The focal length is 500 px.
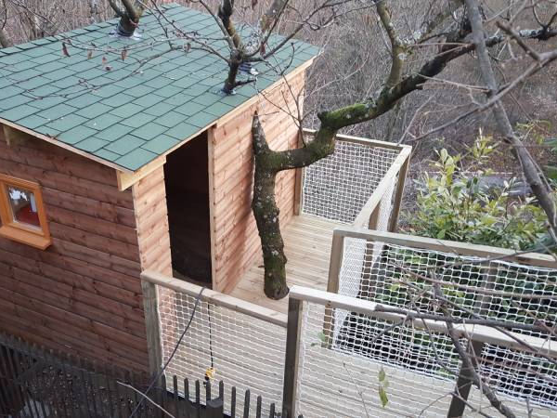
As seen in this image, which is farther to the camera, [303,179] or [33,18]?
[33,18]

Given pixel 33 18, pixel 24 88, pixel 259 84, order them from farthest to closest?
1. pixel 33 18
2. pixel 259 84
3. pixel 24 88

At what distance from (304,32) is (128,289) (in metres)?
11.2

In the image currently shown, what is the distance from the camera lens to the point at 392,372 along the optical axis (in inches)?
138

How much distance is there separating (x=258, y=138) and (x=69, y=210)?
86.6 inches

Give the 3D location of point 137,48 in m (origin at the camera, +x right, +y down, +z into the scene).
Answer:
(-1.48, -1.69, 5.14)

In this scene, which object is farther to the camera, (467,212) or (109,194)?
(467,212)

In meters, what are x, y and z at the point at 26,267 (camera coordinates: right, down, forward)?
(-2.29, 0.54, 4.39)

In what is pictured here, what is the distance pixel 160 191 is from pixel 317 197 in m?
3.39

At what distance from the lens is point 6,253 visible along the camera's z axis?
14.5 ft

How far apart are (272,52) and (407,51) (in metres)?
1.38

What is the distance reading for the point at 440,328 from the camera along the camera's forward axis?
2.76m

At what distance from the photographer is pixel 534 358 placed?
299 cm

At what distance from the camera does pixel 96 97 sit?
160 inches

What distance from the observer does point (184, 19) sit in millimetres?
6200

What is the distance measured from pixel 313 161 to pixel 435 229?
1.71 metres

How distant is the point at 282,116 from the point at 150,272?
2982mm

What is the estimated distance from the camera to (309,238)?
21.2ft

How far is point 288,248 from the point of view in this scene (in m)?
6.21

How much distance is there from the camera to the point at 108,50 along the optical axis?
4.76m

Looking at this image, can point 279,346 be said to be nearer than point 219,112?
Yes

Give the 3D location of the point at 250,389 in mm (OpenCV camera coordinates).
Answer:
(-214, 1354, 3713)

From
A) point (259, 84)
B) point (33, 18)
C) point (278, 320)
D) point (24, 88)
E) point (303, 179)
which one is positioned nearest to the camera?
point (278, 320)
